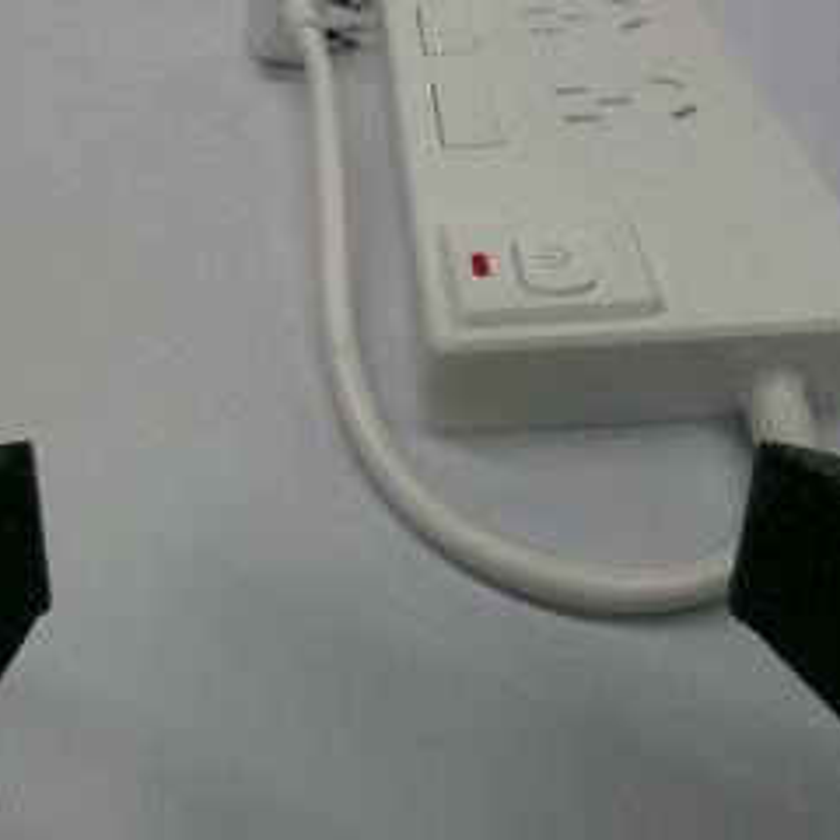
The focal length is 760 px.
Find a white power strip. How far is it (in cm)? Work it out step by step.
Location: (645, 264)
Edges: (407, 217), (830, 194)
Size in the image = sqrt((830 - 407)^2 + (217 - 194)^2) = 424 px
Real size: about 8.7 cm
Distance from the camera = focal length * real size / size in the image = 760 * 8.7 / 424 = 15.6 cm
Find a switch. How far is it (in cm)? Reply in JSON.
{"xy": [460, 92], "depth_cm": 19.0}
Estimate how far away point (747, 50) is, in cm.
23.8
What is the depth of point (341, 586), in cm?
13.7
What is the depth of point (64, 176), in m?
0.226
